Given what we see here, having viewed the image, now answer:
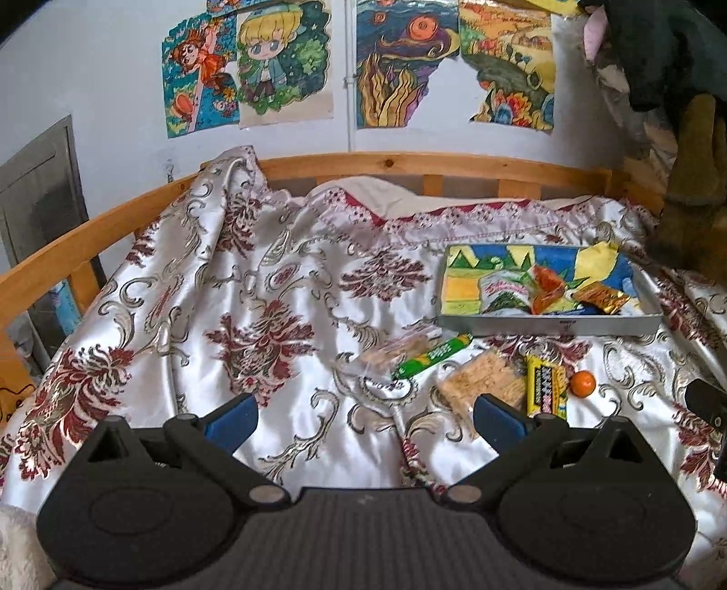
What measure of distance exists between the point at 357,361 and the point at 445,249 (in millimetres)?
346

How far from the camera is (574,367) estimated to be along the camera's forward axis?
377 millimetres

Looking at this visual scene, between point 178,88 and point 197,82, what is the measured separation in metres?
0.070

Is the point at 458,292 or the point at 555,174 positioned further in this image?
the point at 555,174

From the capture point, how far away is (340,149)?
0.798m

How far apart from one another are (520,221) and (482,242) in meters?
0.109

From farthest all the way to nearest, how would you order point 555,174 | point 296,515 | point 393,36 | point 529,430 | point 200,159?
point 200,159, point 555,174, point 393,36, point 529,430, point 296,515

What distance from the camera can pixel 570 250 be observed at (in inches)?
22.87

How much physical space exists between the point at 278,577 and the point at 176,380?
0.307m

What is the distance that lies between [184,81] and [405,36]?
0.625 m

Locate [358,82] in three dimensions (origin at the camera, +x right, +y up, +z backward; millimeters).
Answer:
(-21, 584, -699)

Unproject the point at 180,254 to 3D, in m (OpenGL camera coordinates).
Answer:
(-0.268, 0.088, -0.427)

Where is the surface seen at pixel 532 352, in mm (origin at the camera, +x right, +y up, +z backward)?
(214, -48, -398)

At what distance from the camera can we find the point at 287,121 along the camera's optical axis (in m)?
0.759

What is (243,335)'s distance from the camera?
0.436 metres

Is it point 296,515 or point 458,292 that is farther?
point 458,292

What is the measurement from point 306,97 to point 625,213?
812 mm

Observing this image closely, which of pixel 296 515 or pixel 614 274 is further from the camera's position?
pixel 614 274

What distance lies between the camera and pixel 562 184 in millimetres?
728

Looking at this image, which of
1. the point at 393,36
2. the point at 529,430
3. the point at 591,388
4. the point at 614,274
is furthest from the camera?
the point at 393,36

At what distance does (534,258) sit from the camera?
59.8cm

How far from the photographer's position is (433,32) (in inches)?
23.96

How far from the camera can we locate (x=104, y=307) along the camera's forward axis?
0.320 metres
